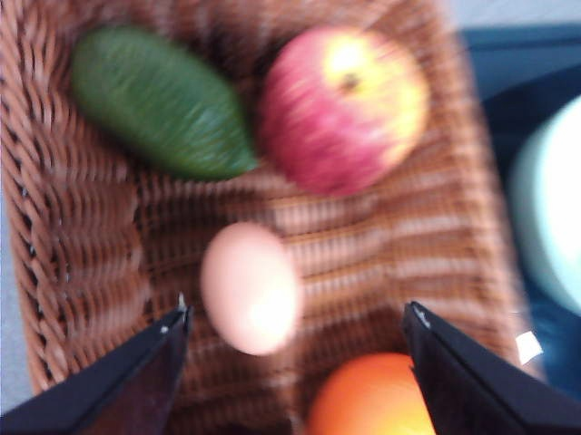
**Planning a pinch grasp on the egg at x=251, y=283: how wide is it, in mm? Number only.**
43

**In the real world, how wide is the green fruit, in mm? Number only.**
46

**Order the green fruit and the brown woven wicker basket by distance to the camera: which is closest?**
green fruit

